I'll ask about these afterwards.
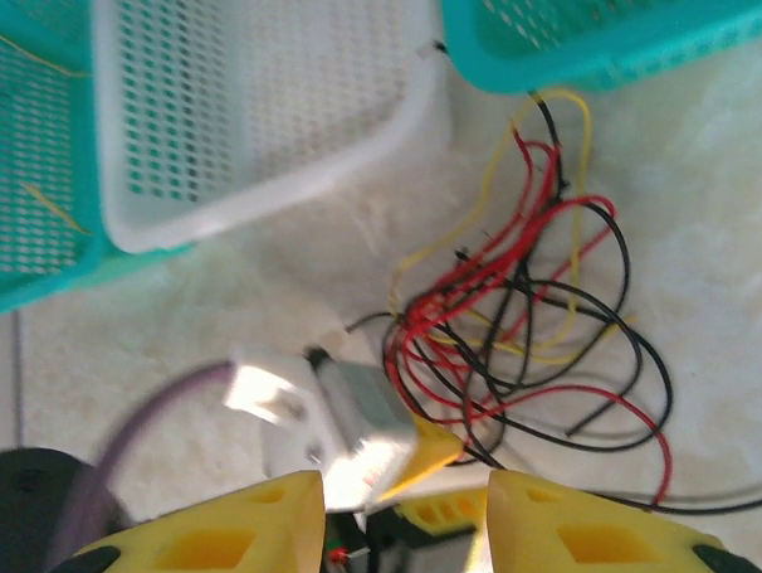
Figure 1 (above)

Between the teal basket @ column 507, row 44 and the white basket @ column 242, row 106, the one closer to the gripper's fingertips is the teal basket.
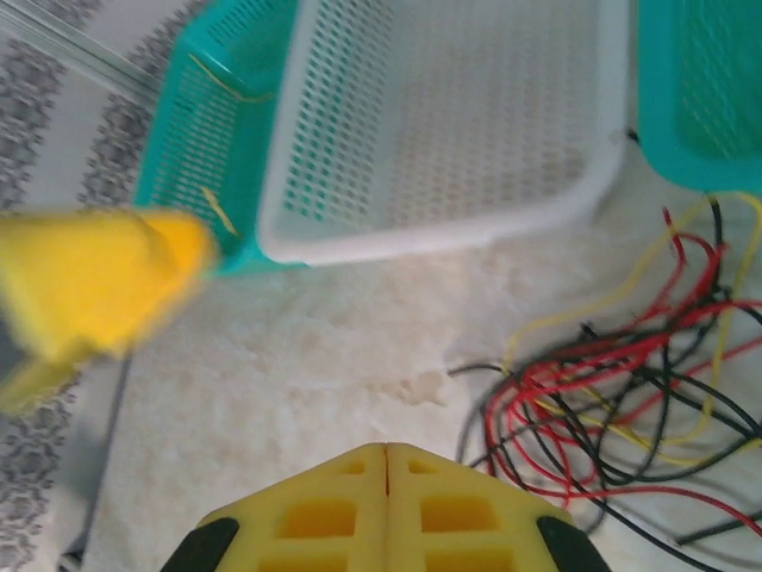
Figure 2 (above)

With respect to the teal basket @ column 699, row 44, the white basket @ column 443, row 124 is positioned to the left in the frame.
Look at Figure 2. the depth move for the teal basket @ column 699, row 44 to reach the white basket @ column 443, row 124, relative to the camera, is farther
